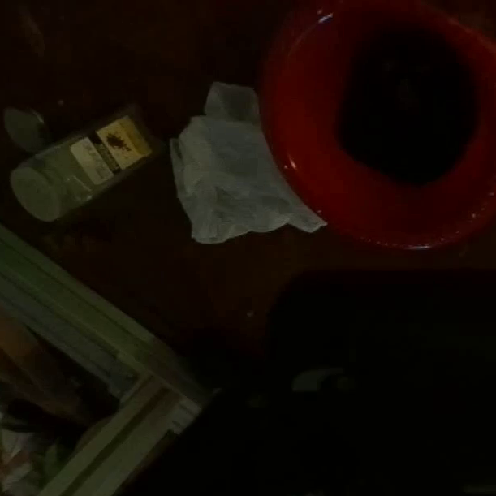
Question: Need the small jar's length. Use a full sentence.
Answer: From one end to the other, the small jar is roughly 4.0 in.

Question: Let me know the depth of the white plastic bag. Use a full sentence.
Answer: The depth of the white plastic bag is 17.6 in.

